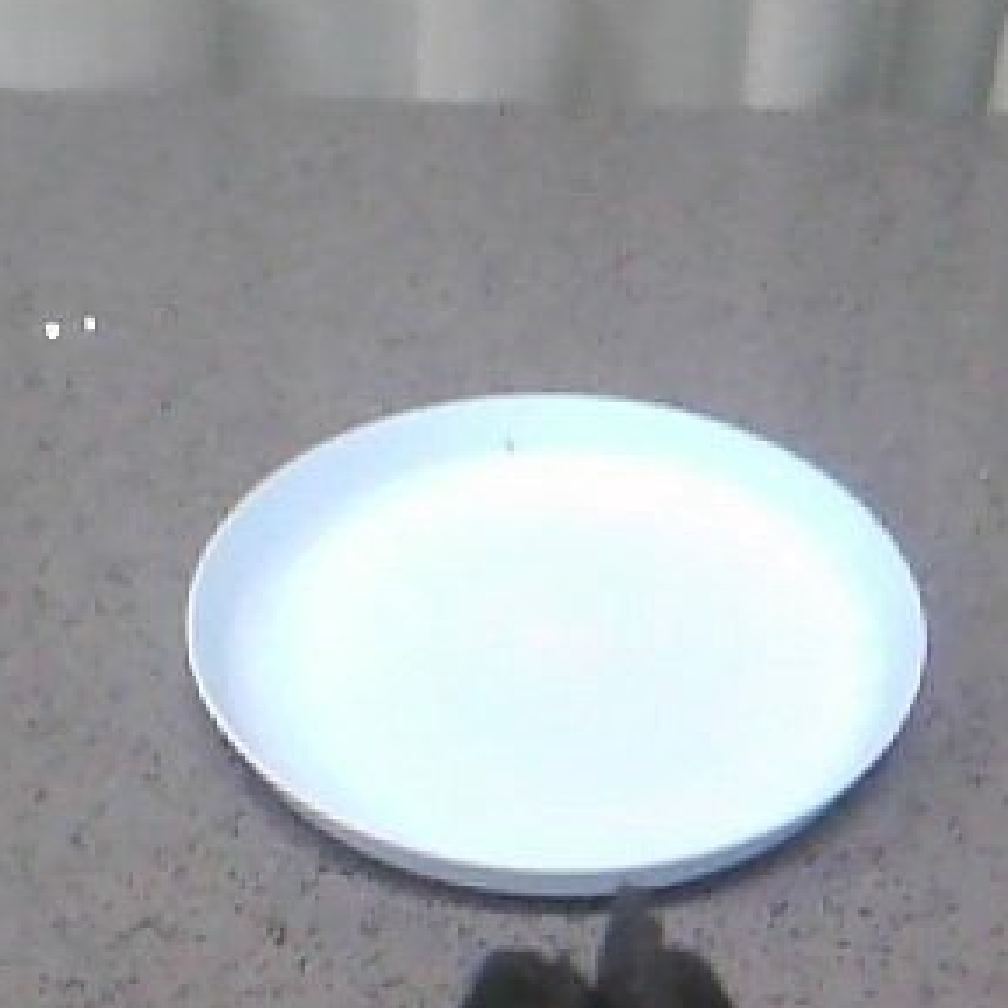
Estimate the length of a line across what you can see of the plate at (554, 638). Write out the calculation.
Real span ≈ 17.9 cm
Edge pixels: (187, 645), (929, 645)
Apparent span = 929 - 187 = 742 px
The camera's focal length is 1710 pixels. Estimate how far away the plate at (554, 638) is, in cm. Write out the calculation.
Depth = focal length * real span / apparent span = 1710 * 17.9 / 742 = 41.3 cm
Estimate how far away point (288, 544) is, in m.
0.455
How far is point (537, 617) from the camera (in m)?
0.452
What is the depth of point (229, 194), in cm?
61.8
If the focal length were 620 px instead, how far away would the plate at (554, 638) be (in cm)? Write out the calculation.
Depth = focal length * real span / apparent span = 620 * 17.9 / 742 = 15.0 cm
